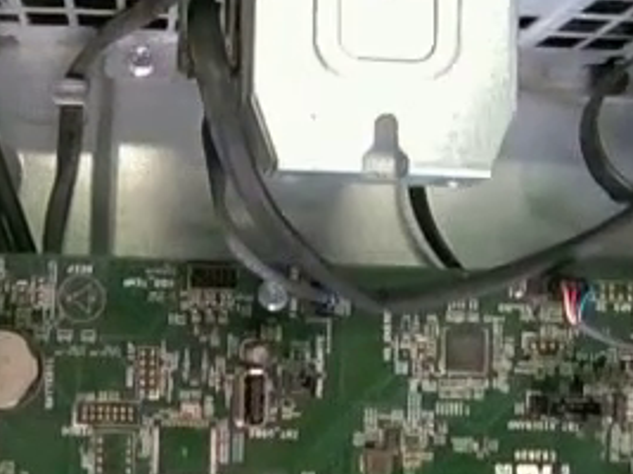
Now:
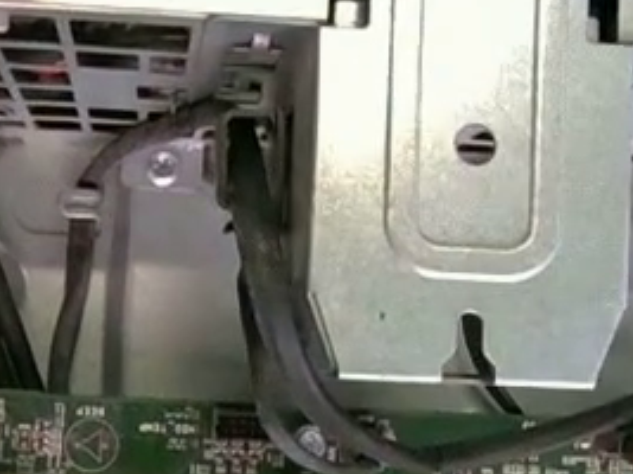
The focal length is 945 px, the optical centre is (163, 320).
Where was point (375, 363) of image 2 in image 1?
[308, 155]
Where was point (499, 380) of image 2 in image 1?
[412, 170]
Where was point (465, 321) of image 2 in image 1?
[383, 119]
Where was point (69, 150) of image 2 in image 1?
[58, 49]
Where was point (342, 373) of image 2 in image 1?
[281, 164]
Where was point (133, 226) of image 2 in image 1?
[116, 115]
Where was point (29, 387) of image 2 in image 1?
[26, 252]
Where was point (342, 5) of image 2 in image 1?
out of view
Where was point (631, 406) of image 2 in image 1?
[555, 253]
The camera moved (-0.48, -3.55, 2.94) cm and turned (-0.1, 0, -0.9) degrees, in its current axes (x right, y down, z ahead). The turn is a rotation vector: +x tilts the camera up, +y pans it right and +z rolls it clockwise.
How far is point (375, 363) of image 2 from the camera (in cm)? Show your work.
Same point in image 1: (308, 155)
Lens distortion: small
With the camera's turn undone = (308, 155) rotated by (0.1, 0, 0.9) degrees = (311, 156)
Shift in y = 156 − 363 = -207 px
Pixels from centre = 156 − 320 = -164 px
Depth = (focal length × move down − pixels from centre × move ahead) / shift = (945 × (-3.55) − (-164) × 2.94) / (-207) = (-3354.75 − (-482.16)) / (-207) = -2872.59 / (-207) = 13.9 cm
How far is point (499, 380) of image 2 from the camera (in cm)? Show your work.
Same point in image 1: (412, 170)
Lens distortion: small
With the camera's turn undone = (412, 170) rotated by (0.1, 0, 0.9) degrees = (414, 172)
Shift in y = 172 − 380 = -208 px
Pixels from centre = 172 − 320 = -148 px
Depth = (focal length × move down − pixels from centre × move ahead) / shift = (945 × (-3.55) − (-148) × 2.94) / (-208) = (-3354.75 − (-435.12)) / (-208) = -2919.63 / (-208) = 14.0 cm
